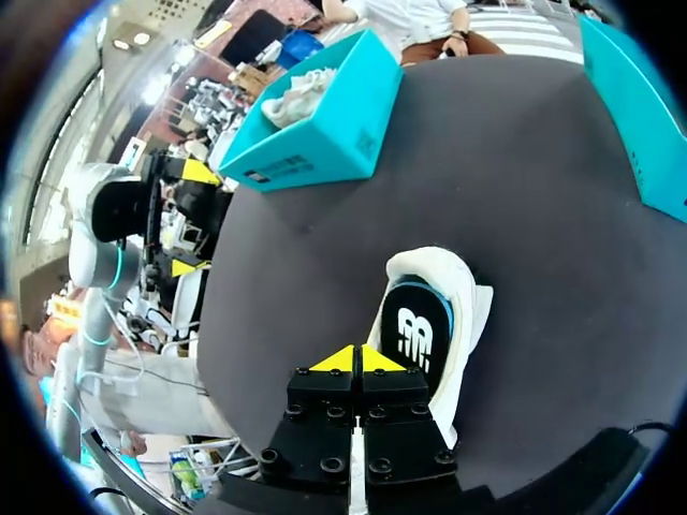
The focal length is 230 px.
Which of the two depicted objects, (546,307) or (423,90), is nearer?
(546,307)

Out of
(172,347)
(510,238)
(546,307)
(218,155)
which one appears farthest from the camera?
(218,155)

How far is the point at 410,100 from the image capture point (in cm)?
32.7

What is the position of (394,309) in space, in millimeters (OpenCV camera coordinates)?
(27, 35, 168)

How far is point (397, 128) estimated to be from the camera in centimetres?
32.7

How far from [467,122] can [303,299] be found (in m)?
0.377

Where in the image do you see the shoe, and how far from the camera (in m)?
(425, 322), 0.154 m

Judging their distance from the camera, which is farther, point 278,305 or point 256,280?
point 256,280

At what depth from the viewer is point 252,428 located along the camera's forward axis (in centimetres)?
37.2

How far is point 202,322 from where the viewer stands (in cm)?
62.7

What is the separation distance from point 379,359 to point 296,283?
296 millimetres

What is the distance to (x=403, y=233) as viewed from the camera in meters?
0.281

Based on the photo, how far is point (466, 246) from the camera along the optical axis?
9.12 inches

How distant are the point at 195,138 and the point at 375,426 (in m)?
5.381

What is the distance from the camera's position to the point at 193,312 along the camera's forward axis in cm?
106.9

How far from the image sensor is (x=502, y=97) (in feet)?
0.738

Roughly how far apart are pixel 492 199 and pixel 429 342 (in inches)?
7.15

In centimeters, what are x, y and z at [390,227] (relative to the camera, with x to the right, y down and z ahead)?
(4.2, -4.7, 29.3)
